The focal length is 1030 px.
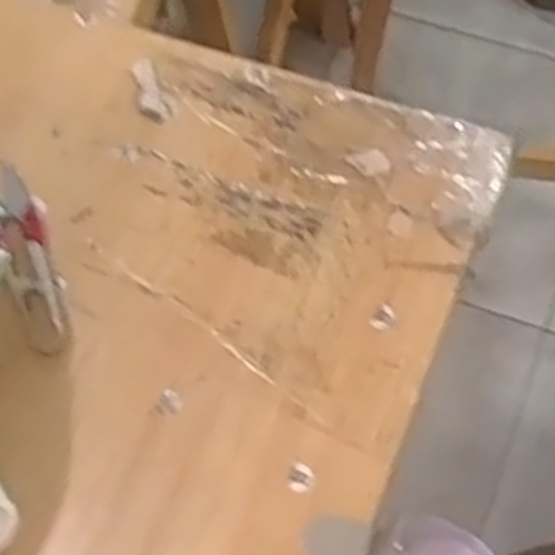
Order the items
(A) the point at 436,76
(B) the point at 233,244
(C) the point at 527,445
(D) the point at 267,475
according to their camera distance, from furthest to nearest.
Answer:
(A) the point at 436,76 > (C) the point at 527,445 > (B) the point at 233,244 > (D) the point at 267,475

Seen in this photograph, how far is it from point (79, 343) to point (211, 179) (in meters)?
0.099

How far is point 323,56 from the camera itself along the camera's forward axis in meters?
1.446

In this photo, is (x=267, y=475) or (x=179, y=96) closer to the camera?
(x=267, y=475)

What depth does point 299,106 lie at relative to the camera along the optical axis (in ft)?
1.647

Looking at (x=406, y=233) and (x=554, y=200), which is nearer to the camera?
(x=406, y=233)

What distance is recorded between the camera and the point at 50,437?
44.0 centimetres

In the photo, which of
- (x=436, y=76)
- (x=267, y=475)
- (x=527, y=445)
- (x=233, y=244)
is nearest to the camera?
(x=267, y=475)

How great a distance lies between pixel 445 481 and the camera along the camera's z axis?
125.2 cm

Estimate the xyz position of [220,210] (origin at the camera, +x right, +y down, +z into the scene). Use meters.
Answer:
(-0.026, -0.031, 0.481)

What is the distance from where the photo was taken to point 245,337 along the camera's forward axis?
455mm

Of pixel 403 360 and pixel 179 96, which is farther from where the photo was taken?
pixel 179 96

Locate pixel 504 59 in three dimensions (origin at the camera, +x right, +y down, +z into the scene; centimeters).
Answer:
(31.2, -29.8, 141.9)

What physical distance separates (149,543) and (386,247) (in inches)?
6.57

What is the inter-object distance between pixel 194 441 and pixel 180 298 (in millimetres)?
68

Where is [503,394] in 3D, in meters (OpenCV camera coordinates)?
(0.279, 0.145, 1.255)

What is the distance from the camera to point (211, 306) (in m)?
0.463

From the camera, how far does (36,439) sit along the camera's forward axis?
1.442ft

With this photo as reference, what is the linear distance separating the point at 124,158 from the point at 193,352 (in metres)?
0.105

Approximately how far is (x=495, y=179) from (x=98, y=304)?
18.8 cm

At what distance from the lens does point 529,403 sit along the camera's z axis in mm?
1252

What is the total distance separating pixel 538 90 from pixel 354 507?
1.100m

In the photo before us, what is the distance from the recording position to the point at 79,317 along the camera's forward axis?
0.464 meters
